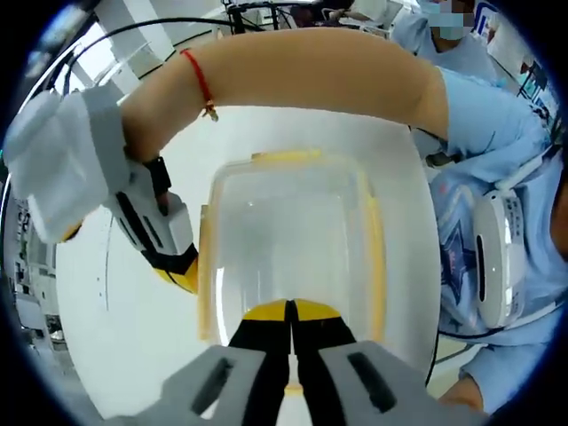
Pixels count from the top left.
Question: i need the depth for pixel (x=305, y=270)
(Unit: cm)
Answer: 19.8 cm

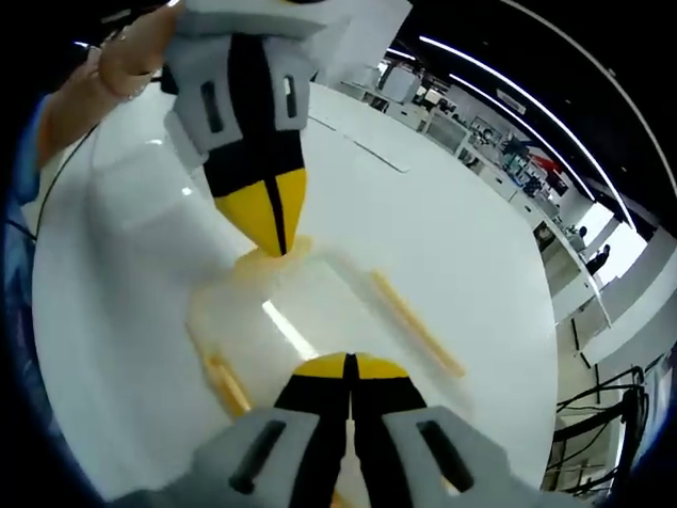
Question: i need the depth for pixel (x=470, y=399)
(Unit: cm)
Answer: 13.9 cm

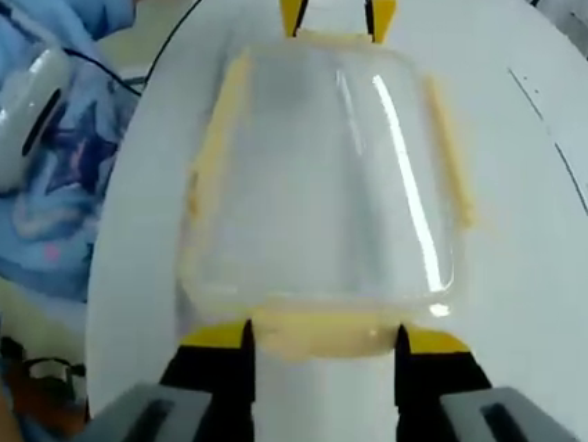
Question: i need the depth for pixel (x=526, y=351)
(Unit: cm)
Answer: 17.9 cm

